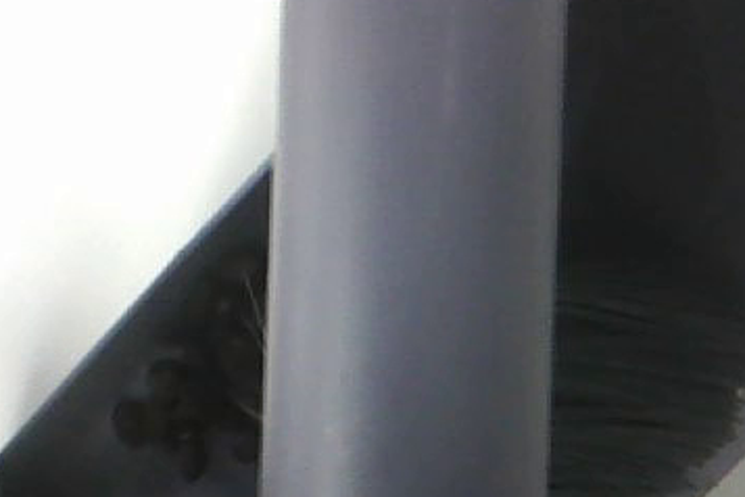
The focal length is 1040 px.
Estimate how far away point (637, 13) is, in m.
0.190
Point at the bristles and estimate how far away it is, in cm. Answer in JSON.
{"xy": [650, 393], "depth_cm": 18.7}
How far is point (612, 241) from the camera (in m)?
0.195
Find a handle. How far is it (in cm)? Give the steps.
Pixel: (399, 320)
Opposite edges: (263, 397), (550, 408)
Size in pixels = sqrt((550 - 263)^2 + (408 - 397)^2) = 287 px
Physical size: about 2.8 cm
Depth = focal length * physical size / size in pixels = 1040 * 2.8 / 287 = 10.1 cm
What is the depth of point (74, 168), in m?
0.283
